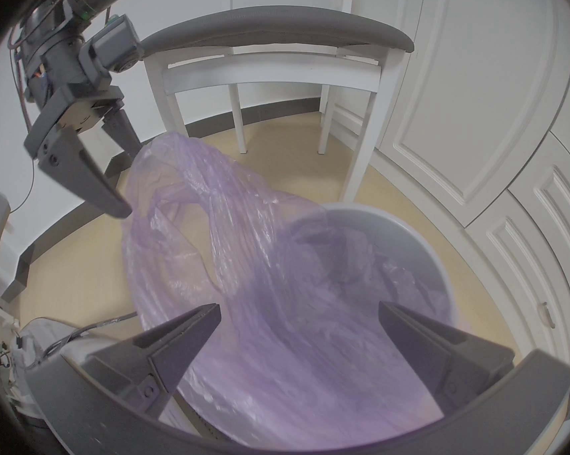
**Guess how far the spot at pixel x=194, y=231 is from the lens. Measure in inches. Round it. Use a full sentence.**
Judging by eye, the spot at pixel x=194, y=231 is 19 inches from the camera.

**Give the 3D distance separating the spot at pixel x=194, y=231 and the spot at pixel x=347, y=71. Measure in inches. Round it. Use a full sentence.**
The spot at pixel x=194, y=231 and the spot at pixel x=347, y=71 are 20 inches apart.

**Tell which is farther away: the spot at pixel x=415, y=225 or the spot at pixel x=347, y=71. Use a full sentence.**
Of the spot at pixel x=415, y=225 and the spot at pixel x=347, y=71, the one sitting further away is the spot at pixel x=415, y=225.

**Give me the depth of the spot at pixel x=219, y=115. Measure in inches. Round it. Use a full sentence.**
From where the picture was taken, the spot at pixel x=219, y=115 is about 29 inches away.

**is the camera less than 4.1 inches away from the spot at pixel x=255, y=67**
no

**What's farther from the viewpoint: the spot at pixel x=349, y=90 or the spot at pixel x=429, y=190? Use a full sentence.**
Of the spot at pixel x=349, y=90 and the spot at pixel x=429, y=190, the one farther from the camera is the spot at pixel x=349, y=90.

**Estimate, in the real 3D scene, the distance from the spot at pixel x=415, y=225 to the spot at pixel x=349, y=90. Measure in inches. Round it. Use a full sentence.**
A string stretched from the spot at pixel x=415, y=225 to the spot at pixel x=349, y=90 would measure 22 inches.

